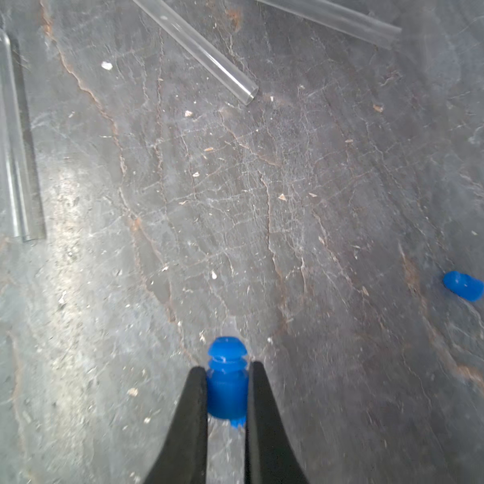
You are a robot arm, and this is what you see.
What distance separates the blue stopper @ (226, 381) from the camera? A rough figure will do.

3 in

